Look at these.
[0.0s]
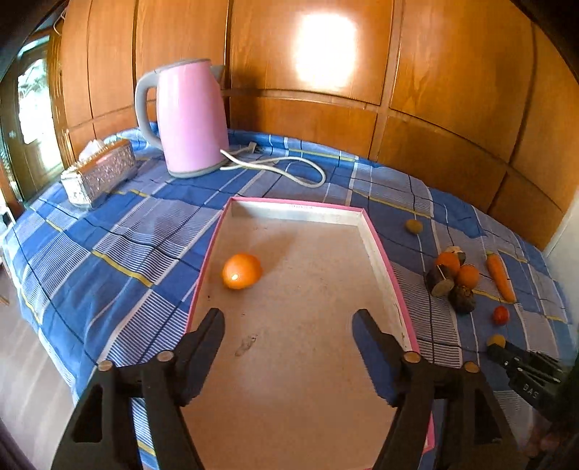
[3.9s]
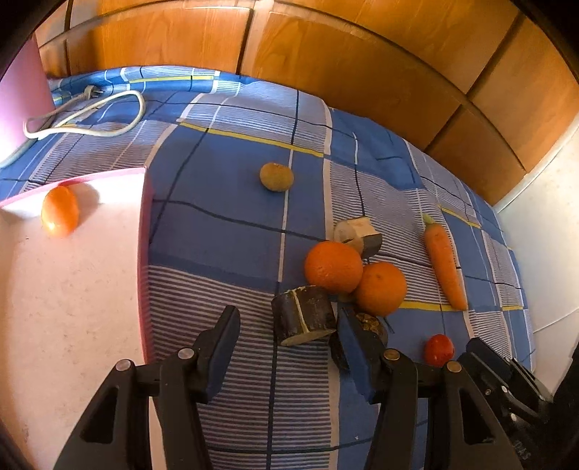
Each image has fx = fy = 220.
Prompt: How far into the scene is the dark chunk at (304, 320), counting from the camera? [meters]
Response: Around 0.113 metres

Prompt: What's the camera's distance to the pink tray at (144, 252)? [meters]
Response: Around 0.114 metres

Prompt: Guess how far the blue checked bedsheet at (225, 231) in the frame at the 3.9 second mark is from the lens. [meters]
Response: Around 0.157 metres

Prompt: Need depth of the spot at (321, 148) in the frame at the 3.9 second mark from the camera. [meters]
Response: Around 0.235 metres

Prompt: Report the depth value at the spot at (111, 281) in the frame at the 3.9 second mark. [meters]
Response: Around 0.109 metres

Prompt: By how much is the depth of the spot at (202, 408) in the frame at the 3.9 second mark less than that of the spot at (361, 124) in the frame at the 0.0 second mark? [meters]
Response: 0.343 metres

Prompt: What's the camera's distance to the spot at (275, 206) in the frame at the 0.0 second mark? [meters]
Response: Around 0.298 metres

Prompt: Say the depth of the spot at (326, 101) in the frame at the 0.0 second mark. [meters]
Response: Around 0.426 metres

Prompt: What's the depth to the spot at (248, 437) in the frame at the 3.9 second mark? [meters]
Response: Around 0.093 metres

